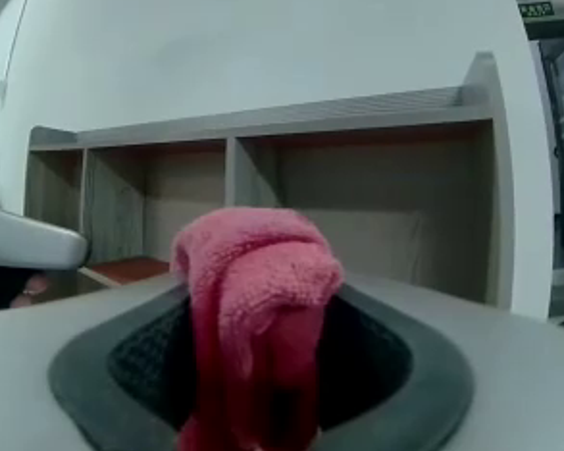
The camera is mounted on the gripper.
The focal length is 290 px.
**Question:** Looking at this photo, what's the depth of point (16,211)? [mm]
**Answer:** 911 mm

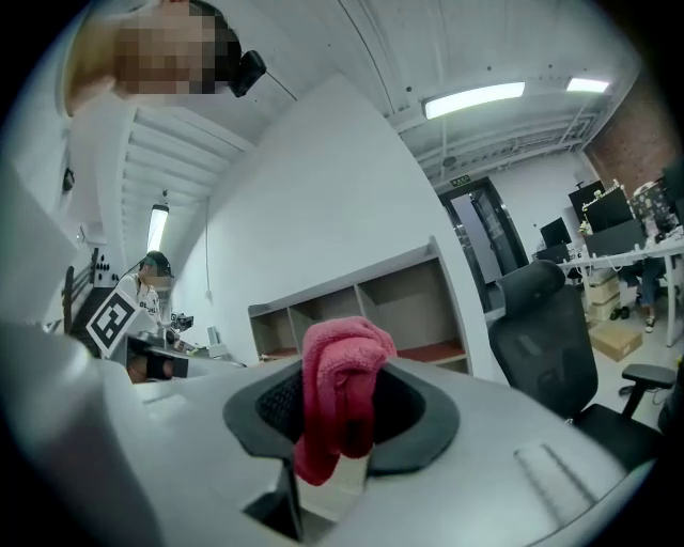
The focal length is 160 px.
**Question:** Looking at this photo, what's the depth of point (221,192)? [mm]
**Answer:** 1388 mm

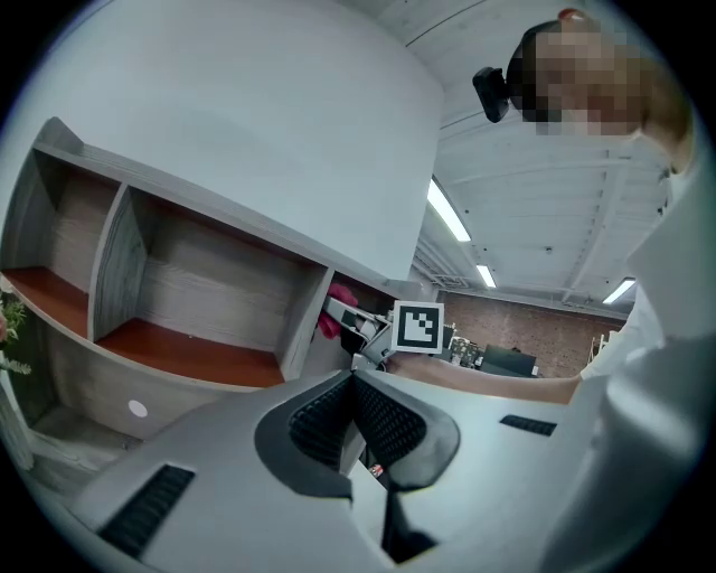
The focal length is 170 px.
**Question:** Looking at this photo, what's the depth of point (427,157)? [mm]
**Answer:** 605 mm

